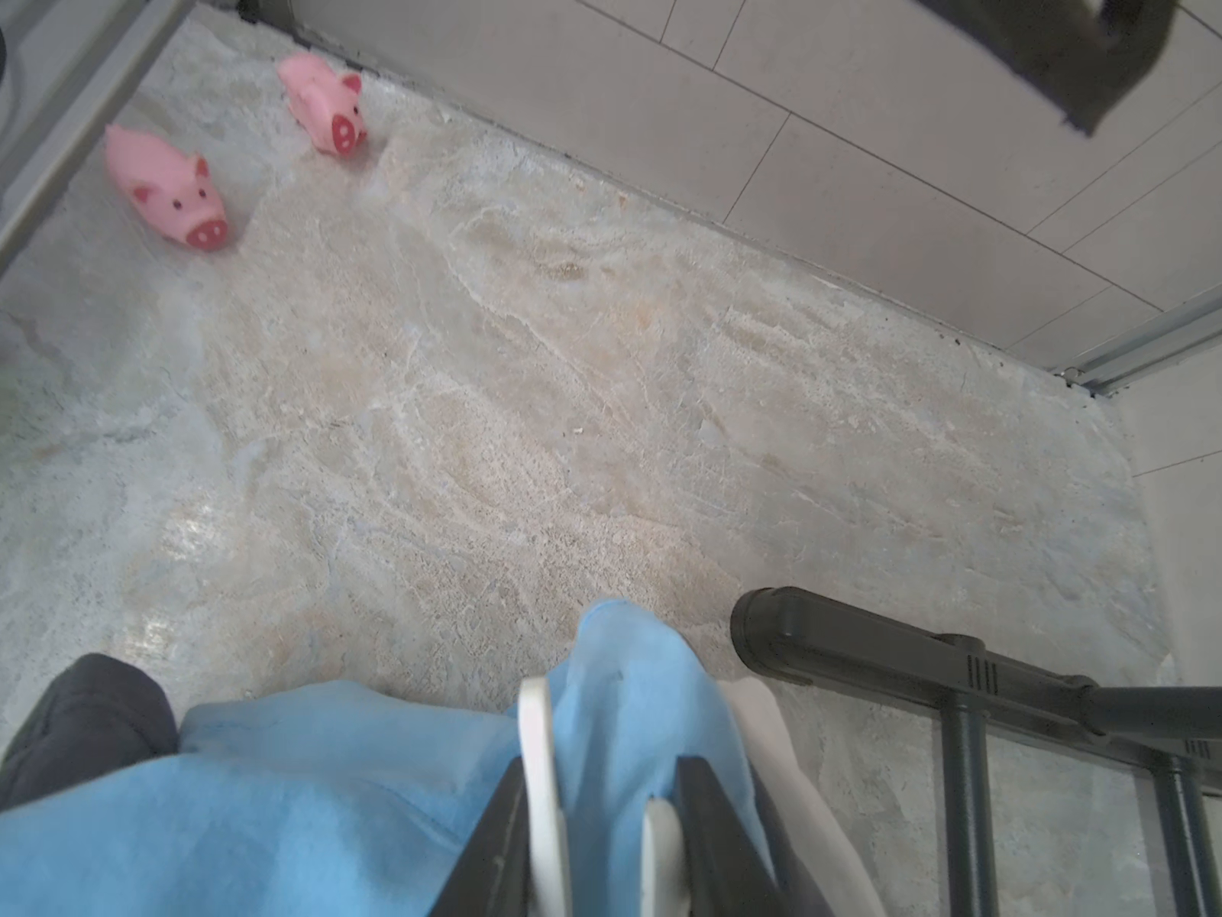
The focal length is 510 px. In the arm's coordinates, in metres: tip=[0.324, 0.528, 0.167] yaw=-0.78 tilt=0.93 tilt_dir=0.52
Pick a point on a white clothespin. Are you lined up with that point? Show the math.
White clothespin: at (543, 762)
Where the gripper would land if lowered vertically: (610, 780)
Error right in the image ≈ -0.016 m
Error up in the image ≈ 0.003 m
Image right, in the arm's axes = (cos(yaw), sin(yaw)) = (cos(-0.78), sin(-0.78)) = (0.711, -0.703)
Image up, in the arm's axes = (-sin(yaw), cos(yaw)) = (0.703, 0.711)
Move = error right × image right + error up × image up = -0.016 × (0.711, -0.703) + 0.003 × (0.703, 0.711) = (-0.009, 0.013) m
New position = tip + move = (0.324, 0.528) + (-0.009, 0.013) = (0.315, 0.541) m
Length of the move = √((-0.009)² + 0.013²) = 0.016 m
Lined up (within 0.02 m)? 0.016 < 0.02, so yes
